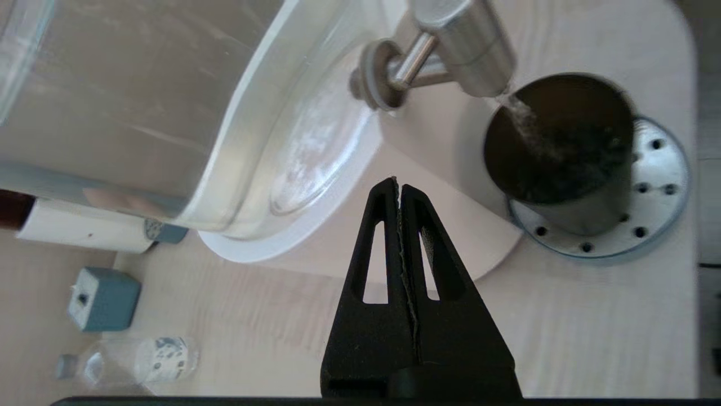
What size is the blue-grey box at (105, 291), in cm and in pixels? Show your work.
Real size: about 13.8 cm
Endpoints: (96, 331), (111, 269)
Size in pixels = sqrt((111 - 96)^2 + (331 - 269)^2) = 64 px
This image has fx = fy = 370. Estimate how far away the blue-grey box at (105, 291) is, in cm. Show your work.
Depth = focal length * real size / size in pixels = 370 * 13.8 / 64 = 79.8 cm
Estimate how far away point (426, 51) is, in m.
0.134
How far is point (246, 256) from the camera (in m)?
0.205
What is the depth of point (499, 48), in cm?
14.1
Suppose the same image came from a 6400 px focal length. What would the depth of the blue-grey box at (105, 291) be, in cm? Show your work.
Depth = focal length * real size / size in pixels = 6400 * 13.8 / 64 = 1380.0 cm
